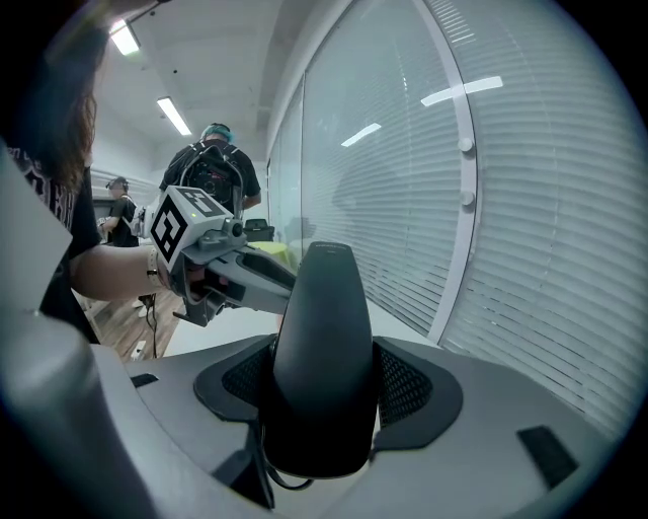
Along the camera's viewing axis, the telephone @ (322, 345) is 8.9 cm out.
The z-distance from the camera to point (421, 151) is 30.1 cm.
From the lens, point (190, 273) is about 11.9 cm away.
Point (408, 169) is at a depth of 34.8 cm.
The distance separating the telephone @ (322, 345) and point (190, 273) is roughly 13.7 cm.
